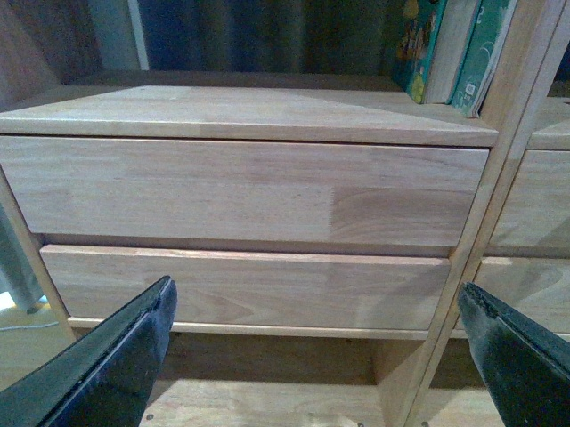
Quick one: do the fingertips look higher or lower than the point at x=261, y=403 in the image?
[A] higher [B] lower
A
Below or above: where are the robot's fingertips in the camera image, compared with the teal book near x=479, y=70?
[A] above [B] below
B
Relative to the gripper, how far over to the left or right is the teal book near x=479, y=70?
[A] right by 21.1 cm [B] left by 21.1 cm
A
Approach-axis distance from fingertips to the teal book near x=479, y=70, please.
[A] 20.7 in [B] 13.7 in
B
